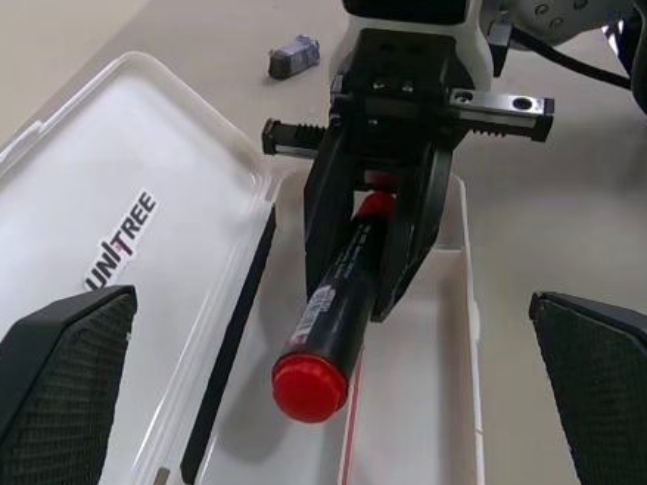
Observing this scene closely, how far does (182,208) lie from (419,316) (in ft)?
0.366

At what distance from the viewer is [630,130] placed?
0.352 m

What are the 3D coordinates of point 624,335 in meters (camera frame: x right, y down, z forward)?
(0.038, 0.012, 0.075)

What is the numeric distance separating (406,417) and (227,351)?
7.1 cm

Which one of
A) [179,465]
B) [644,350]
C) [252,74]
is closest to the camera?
[644,350]

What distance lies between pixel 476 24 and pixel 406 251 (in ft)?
0.295

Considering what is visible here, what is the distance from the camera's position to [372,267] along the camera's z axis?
0.195 m

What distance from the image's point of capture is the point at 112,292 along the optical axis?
0.301ft

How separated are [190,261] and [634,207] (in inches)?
8.71

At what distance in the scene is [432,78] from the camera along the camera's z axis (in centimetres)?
20.5

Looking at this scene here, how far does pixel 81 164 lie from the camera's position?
22.4 cm

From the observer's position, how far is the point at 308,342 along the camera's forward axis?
0.159 metres

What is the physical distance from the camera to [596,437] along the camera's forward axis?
0.082 m

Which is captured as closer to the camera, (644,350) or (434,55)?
(644,350)

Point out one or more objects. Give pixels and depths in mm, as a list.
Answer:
- red marker (332, 317): 169 mm

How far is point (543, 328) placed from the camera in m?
0.099

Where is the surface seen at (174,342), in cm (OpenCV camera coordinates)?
(-5.5, 3.7, 21.0)

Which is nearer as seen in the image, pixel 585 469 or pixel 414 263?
pixel 585 469
